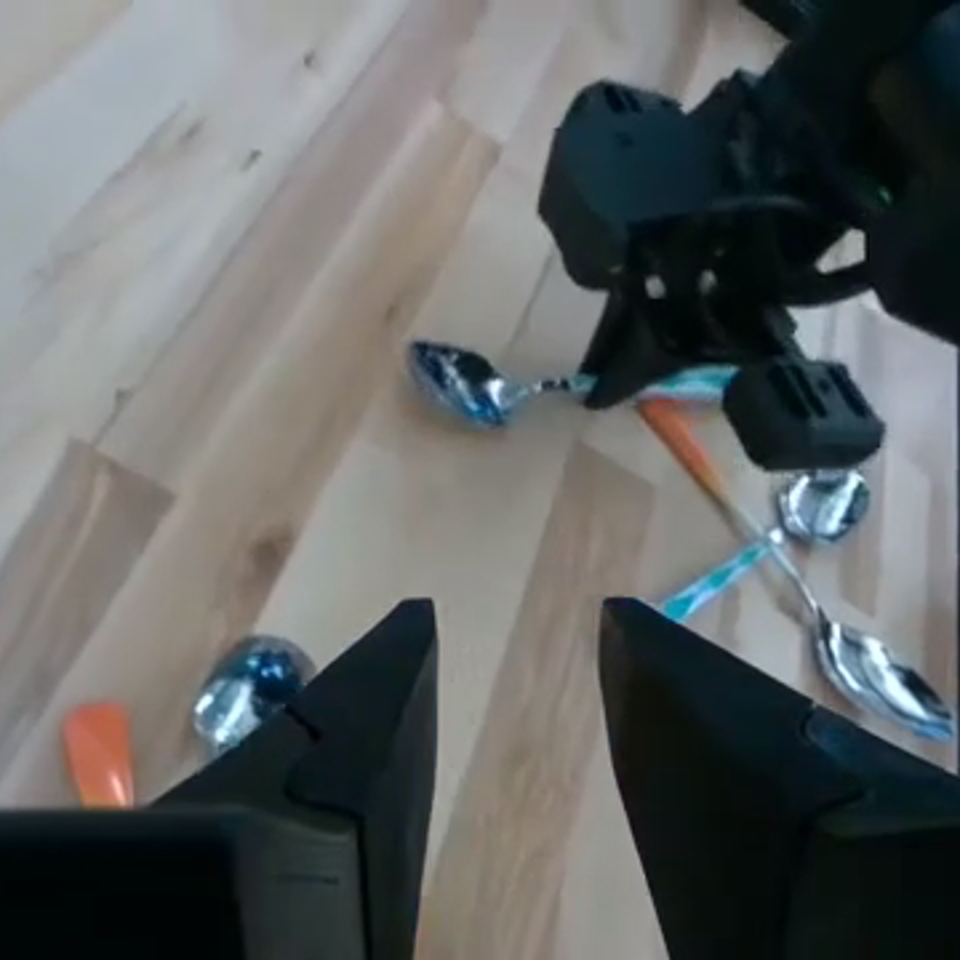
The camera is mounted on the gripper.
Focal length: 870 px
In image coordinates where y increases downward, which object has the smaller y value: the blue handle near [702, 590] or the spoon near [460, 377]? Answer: the spoon
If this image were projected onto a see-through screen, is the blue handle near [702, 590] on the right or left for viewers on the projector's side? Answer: right
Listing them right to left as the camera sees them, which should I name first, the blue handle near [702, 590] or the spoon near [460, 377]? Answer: the blue handle
